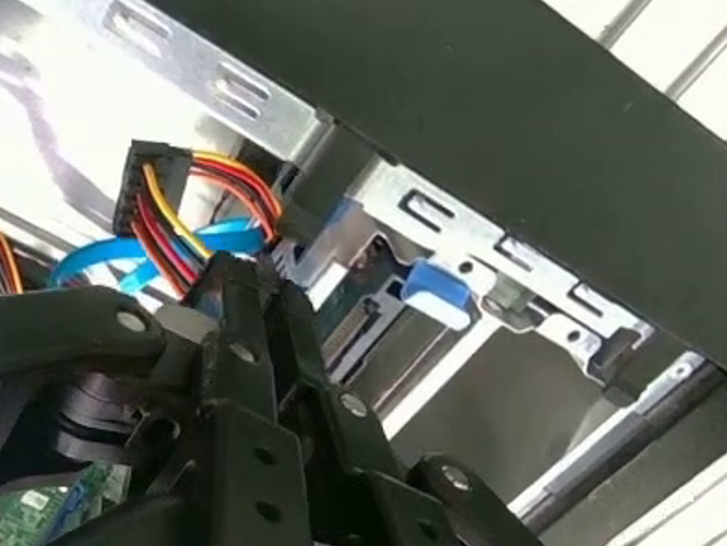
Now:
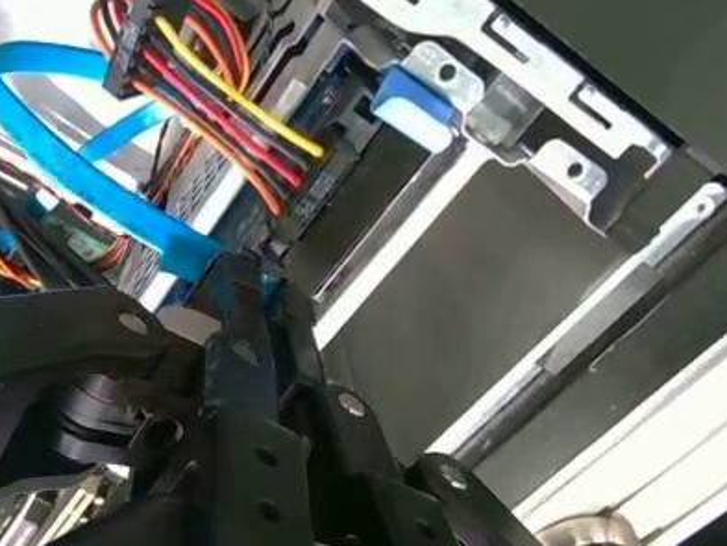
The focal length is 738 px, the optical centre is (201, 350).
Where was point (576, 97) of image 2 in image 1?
[572, 293]
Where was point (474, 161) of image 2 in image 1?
[488, 329]
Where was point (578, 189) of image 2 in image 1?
[577, 349]
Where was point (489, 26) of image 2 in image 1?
[500, 246]
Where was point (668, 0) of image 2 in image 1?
[645, 232]
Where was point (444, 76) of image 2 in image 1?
[463, 270]
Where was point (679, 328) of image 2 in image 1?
[666, 465]
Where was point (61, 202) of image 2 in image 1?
hidden
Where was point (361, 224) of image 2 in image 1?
[393, 374]
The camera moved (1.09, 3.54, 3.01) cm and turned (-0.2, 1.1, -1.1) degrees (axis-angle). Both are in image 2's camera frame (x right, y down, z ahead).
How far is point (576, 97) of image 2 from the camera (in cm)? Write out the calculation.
In image 1: (572, 293)
Lens distortion: small
Without the rotation = (572, 293) rotated by (0.2, -1.1, 1.1) degrees = (556, 298)
Parallax in y = 298 - 97 = 201 px
Pixels from centre = 298 - 350 = -52 px
Depth = (focal length * move down - pixels from centre * move ahead) / parallax = (738 * 3.54 - (-52) * 3.01) / 201 = (2612.52 - (-156.52)) / 201 = 2769.04 / 201 = 13.8 cm
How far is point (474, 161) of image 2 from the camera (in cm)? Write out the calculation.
In image 1: (488, 329)
Lens distortion: small
Without the rotation = (488, 329) rotated by (0.2, -1.1, 1.1) degrees = (472, 332)
Parallax in y = 332 - 161 = 171 px
Pixels from centre = 332 - 350 = -18 px
Depth = (focal length * move down - pixels from centre * move ahead) / parallax = (738 * 3.54 - (-18) * 3.01) / 171 = (2612.52 - (-54.18)) / 171 = 2666.7 / 171 = 15.6 cm
